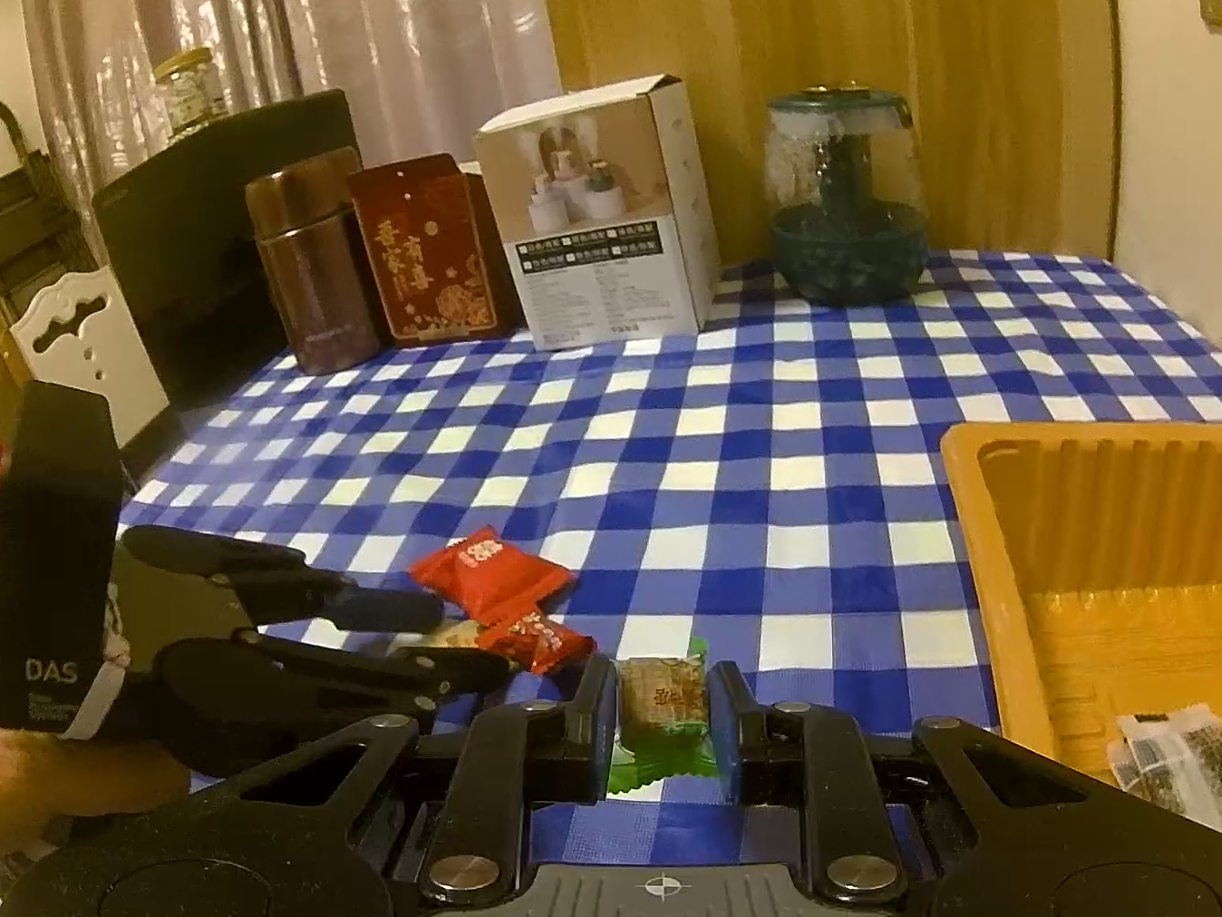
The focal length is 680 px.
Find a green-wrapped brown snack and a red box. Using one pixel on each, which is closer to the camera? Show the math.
Green-wrapped brown snack: at (664, 695), depth ~ 12.8 cm
Red box: at (424, 249), depth ~ 50.7 cm
Comparison: 12.8 < 50.7
Closer: green-wrapped brown snack
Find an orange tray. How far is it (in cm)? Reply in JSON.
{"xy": [982, 540], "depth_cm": 18.5}
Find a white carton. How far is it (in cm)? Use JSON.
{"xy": [601, 213], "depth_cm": 43.8}
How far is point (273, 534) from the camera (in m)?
0.371
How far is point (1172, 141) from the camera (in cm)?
36.9
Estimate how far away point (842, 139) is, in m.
0.401
